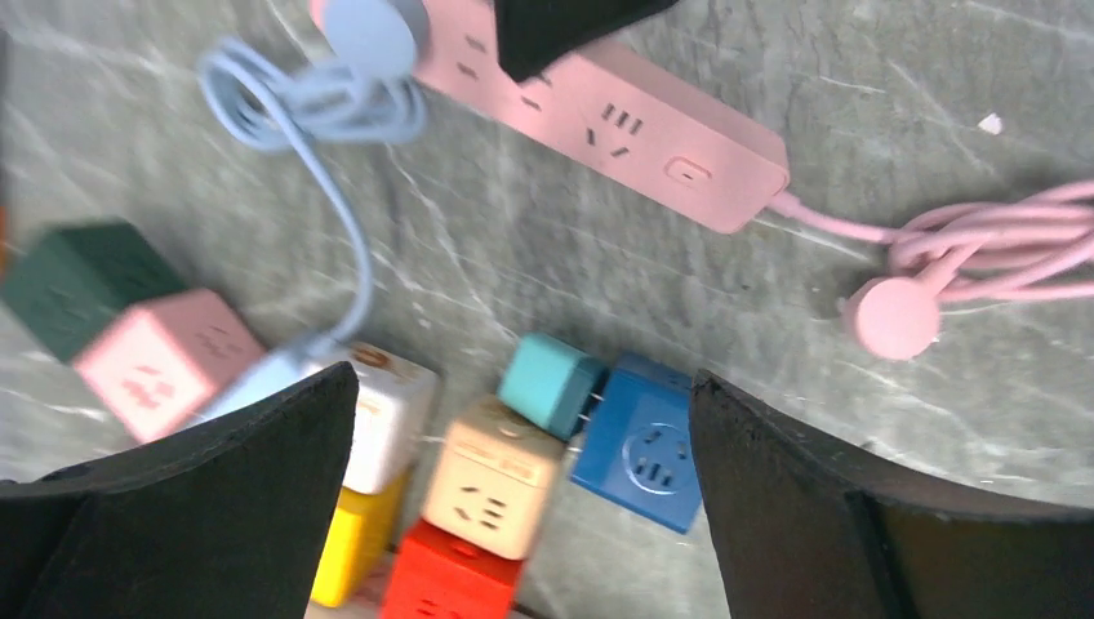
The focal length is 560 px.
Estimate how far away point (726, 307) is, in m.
0.29
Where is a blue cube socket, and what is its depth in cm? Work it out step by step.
Location: (552, 379)
Edges: (532, 420), (569, 346)
Size in pixels = √((569 − 532)² + (420 − 346)²) = 83 px
Real size ≈ 4.2 cm
Distance from the camera = focal length × real size / size in pixels = 560 × 4.2 / 83 = 28.3 cm
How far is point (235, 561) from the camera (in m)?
0.09
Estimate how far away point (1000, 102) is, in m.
0.26
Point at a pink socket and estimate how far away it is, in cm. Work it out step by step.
Location: (176, 348)
Edges: (128, 310), (206, 402)
Size in pixels = √((206 − 128)² + (402 − 310)²) = 121 px
Real size ≈ 6.4 cm
Distance from the camera = focal length × real size / size in pixels = 560 × 6.4 / 121 = 29.6 cm
